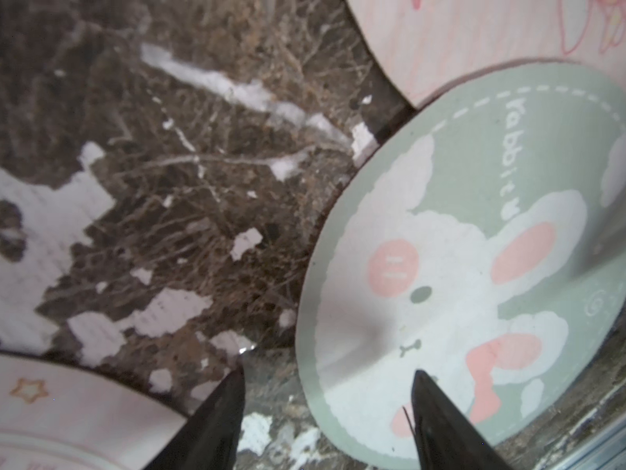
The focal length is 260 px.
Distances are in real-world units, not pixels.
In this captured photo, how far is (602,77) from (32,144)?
0.580 ft

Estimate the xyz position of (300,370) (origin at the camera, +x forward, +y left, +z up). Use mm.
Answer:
(102, 4, -49)

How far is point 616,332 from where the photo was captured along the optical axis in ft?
0.469

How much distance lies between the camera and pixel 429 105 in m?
0.080

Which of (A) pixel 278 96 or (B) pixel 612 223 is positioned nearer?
(A) pixel 278 96

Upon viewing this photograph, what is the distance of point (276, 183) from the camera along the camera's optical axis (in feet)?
0.261

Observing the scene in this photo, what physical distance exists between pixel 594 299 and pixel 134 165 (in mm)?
206

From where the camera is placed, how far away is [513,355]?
0.127m

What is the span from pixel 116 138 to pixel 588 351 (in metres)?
0.234

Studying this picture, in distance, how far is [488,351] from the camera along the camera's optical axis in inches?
4.80

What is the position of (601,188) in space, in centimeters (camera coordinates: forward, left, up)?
(10.7, -12.6, 1.9)

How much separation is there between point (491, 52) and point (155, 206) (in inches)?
4.29

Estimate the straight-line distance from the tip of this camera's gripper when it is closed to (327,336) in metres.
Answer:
0.015

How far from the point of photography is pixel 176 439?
6.8 cm

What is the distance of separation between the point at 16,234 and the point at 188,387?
2.49 inches

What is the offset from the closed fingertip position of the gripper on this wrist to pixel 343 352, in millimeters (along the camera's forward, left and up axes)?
(9, -6, 7)

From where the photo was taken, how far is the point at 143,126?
2.71 inches

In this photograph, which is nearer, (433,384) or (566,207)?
(433,384)

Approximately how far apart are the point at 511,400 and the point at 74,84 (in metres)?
0.213

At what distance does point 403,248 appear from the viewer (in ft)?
0.311

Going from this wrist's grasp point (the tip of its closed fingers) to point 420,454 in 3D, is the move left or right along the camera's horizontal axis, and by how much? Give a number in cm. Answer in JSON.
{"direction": "right", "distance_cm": 2.9}

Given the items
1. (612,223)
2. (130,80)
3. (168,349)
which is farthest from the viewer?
(612,223)

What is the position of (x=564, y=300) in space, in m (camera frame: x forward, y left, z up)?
(0.123, -0.126, -0.030)

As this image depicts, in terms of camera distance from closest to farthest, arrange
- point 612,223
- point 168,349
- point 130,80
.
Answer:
point 130,80, point 168,349, point 612,223

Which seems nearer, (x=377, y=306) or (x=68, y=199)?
(x=68, y=199)

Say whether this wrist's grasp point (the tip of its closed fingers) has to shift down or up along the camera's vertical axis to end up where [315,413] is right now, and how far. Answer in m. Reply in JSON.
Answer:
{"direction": "down", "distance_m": 0.020}

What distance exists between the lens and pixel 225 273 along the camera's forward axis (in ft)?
0.278
